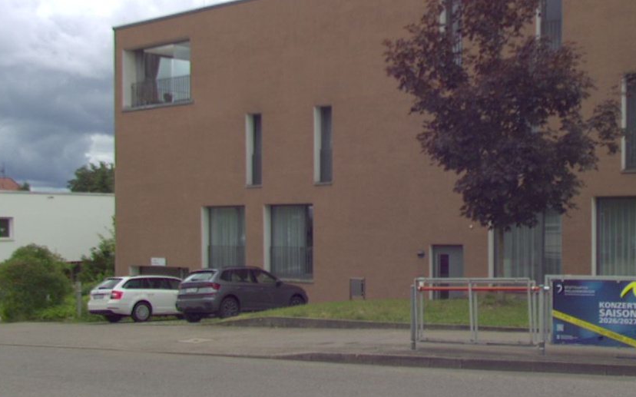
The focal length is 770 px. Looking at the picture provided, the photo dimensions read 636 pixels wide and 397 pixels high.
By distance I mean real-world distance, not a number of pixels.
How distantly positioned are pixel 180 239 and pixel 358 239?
27.1ft

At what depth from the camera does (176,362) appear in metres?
13.4

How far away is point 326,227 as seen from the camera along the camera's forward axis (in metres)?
25.9

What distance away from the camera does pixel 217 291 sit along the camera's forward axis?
834 inches

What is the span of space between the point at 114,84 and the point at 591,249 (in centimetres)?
2080

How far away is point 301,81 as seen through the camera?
87.4 ft

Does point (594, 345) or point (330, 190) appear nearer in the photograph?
point (594, 345)

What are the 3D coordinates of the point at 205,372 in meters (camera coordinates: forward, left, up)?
(11.67, 1.68, -2.55)

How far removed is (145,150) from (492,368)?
76.8 ft

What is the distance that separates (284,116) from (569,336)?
59.3ft

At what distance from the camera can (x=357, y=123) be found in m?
25.2

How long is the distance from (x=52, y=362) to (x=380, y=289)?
39.7 ft

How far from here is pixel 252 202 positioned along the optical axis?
91.4 feet

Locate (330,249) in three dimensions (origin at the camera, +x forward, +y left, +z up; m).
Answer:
(25.64, -0.46, -1.66)

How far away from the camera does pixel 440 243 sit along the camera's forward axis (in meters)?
23.2

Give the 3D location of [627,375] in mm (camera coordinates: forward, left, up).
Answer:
(9303, -3914, -2166)

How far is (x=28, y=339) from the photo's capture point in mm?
21262

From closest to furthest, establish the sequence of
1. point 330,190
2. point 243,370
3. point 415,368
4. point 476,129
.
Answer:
point 415,368
point 243,370
point 476,129
point 330,190

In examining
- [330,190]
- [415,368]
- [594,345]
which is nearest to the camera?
[594,345]

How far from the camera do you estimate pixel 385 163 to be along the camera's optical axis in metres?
24.4

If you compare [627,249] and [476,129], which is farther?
[627,249]

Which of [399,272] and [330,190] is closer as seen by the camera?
[399,272]

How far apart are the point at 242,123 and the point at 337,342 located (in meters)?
15.7
